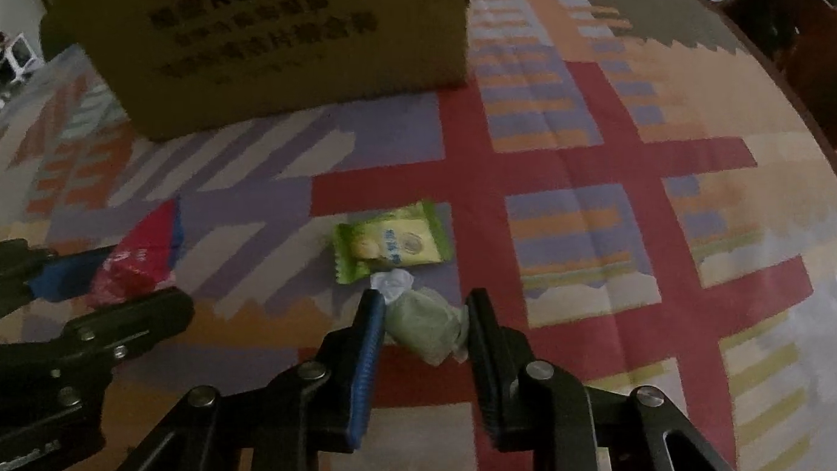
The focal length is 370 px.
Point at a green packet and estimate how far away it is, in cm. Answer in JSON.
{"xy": [410, 234], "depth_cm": 15.4}
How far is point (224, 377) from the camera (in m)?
0.13
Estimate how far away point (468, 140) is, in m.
0.19
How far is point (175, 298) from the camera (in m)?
0.11
